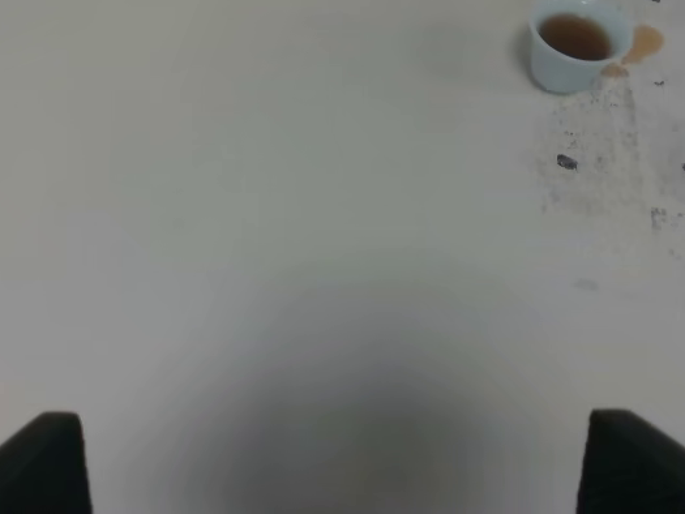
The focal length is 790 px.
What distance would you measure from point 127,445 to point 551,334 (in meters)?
0.21

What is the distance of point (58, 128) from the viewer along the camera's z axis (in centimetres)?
42.9

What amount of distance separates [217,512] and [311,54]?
274 mm

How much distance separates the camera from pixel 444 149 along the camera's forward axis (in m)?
0.45

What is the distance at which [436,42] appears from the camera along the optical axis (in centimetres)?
49.7

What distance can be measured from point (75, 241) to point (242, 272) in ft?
0.28

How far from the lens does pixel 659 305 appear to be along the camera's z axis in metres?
0.41

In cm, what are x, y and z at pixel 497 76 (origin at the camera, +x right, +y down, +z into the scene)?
(9.5, -11.1, 48.6)

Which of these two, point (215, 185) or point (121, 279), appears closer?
point (121, 279)

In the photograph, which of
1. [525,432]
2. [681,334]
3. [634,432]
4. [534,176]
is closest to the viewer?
[634,432]

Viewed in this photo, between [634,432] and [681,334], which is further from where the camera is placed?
[681,334]

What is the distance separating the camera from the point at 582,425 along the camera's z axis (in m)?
0.37

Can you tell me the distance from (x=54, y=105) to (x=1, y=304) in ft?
0.41

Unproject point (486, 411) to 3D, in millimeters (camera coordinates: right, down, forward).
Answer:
(66, 72, 371)

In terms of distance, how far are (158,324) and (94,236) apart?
6.0cm

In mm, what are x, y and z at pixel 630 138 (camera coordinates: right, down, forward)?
(169, -69, 471)

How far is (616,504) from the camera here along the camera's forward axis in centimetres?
11.3

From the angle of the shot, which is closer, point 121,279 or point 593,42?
point 121,279

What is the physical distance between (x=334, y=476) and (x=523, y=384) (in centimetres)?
10.2

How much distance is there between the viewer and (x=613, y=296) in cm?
41.2

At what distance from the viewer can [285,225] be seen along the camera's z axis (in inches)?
16.23

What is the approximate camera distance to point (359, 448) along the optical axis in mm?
356

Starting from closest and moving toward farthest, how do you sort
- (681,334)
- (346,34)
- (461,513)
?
(461,513) < (681,334) < (346,34)
